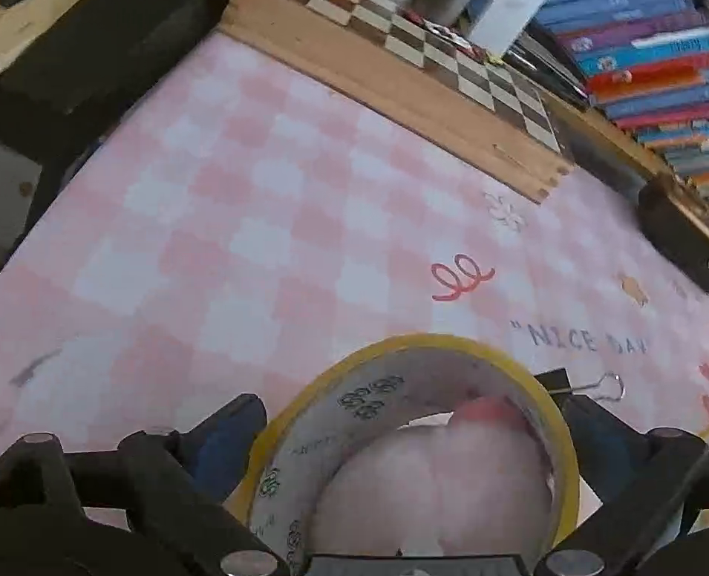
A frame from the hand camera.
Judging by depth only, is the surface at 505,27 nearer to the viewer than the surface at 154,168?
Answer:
no
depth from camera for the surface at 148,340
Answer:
189 mm
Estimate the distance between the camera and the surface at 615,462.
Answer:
102 mm
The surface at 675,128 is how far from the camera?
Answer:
580 mm
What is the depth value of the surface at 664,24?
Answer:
496 mm
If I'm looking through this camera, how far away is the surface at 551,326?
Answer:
317 mm
